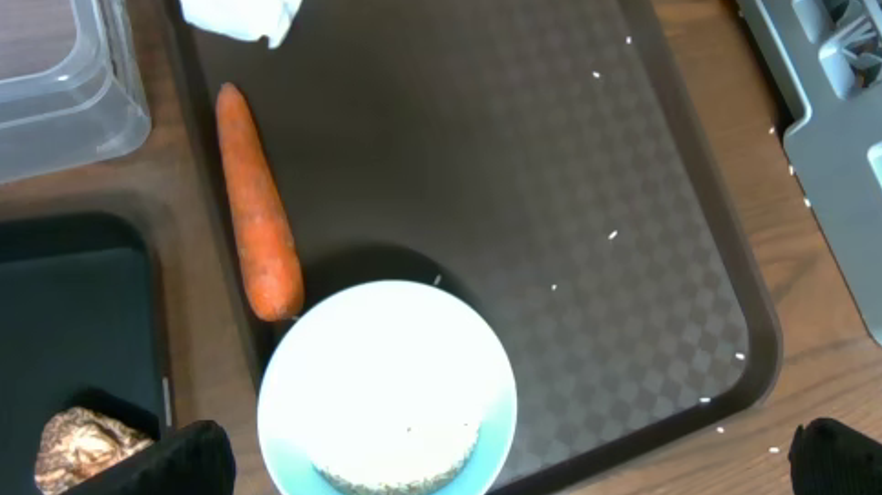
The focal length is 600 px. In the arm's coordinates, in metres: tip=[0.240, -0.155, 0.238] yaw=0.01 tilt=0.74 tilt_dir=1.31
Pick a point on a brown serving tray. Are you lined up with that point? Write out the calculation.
Brown serving tray: at (548, 150)
Going straight down, the gripper lands at: (409, 411)
Gap right in the picture ≈ 0.080 m
Gap up in the picture ≈ 0.160 m
Picture right, in the arm's axes = (cos(yaw), sin(yaw)) = (cos(0.01), sin(0.01)) = (1.000, 0.010)
Picture up, in the arm's axes = (-sin(yaw), cos(yaw)) = (-0.010, 1.000)
Move = gap right * picture right + gap up * picture up = 0.080 * (1.000, 0.010) + 0.160 * (-0.010, 1.000) = (0.078, 0.161) m
New position = tip + move = (0.240, -0.155) + (0.078, 0.161) = (0.318, 0.006) m
Length of the move = sqrt(0.078^2 + 0.161^2) = 0.179 m
Lined up (within 0.02 m)? 0.179 >= 0.02, so no
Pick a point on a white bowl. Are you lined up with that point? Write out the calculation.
White bowl: at (389, 410)
Going straight down, the gripper lands at: (409, 411)
Gap right in the picture ≈ -0.010 m
Gap up in the picture ≈ 0.001 m
Picture right, in the arm's axes = (cos(yaw), sin(yaw)) = (cos(0.01), sin(0.01)) = (1.000, 0.010)
Picture up, in the arm's axes = (-sin(yaw), cos(yaw)) = (-0.010, 1.000)
Move = gap right * picture right + gap up * picture up = -0.010 * (1.000, 0.010) + 0.001 * (-0.010, 1.000) = (-0.010, 0.001) m
New position = tip + move = (0.240, -0.155) + (-0.010, 0.001) = (0.230, -0.154) m
Length of the move = sqrt((-0.010)^2 + 0.001^2) = 0.010 m
Lined up (within 0.02 m)? 0.010 < 0.02, so yes
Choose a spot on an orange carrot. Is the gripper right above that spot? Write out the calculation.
Orange carrot: at (260, 227)
Going straight down, the gripper lands at: (409, 411)
Gap right in the picture ≈ -0.081 m
Gap up in the picture ≈ 0.091 m
Picture right, in the arm's axes = (cos(yaw), sin(yaw)) = (cos(0.01), sin(0.01)) = (1.000, 0.010)
Picture up, in the arm's axes = (-sin(yaw), cos(yaw)) = (-0.010, 1.000)
Move = gap right * picture right + gap up * picture up = -0.081 * (1.000, 0.010) + 0.091 * (-0.010, 1.000) = (-0.082, 0.090) m
New position = tip + move = (0.240, -0.155) + (-0.082, 0.090) = (0.158, -0.065) m
Length of the move = sqrt((-0.082)^2 + 0.090^2) = 0.122 m
Lined up (within 0.02 m)? 0.122 >= 0.02, so no
